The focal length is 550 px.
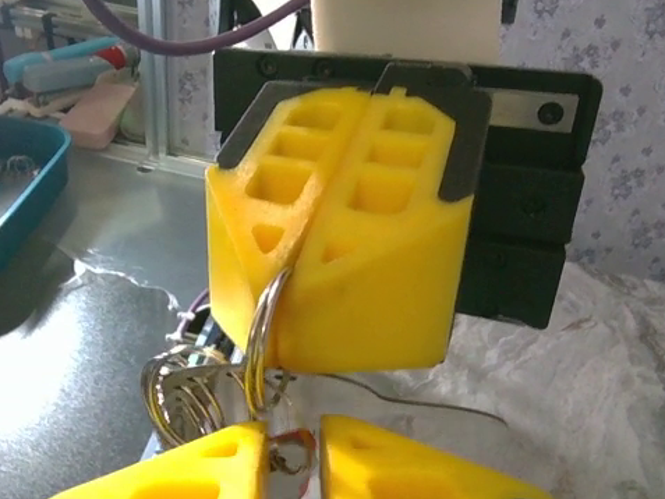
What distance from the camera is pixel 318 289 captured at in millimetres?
83

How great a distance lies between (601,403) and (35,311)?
1.834 ft

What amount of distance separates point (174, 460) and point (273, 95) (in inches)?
3.25

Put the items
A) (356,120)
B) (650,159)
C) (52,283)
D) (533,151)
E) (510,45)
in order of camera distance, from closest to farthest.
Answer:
(356,120), (533,151), (52,283), (510,45), (650,159)

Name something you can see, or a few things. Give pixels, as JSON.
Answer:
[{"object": "key", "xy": [287, 460]}, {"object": "keyring", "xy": [262, 308]}]

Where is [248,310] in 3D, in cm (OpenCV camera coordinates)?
(-1.3, 1.0, 8.5)

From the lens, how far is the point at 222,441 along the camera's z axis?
0.082m

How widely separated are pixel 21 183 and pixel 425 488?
696 millimetres

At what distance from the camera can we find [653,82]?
2.051 feet

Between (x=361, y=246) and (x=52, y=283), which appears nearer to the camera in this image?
(x=361, y=246)

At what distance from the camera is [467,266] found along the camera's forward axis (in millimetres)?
151

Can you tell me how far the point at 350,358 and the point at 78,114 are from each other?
0.785m

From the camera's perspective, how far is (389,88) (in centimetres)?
12.7

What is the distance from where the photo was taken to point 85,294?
21.16 inches

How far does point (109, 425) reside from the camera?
0.440 m

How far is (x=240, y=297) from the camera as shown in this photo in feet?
0.290

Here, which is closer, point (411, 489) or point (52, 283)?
point (411, 489)

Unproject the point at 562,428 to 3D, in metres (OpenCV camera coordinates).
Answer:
(0.210, 0.165, 0.518)
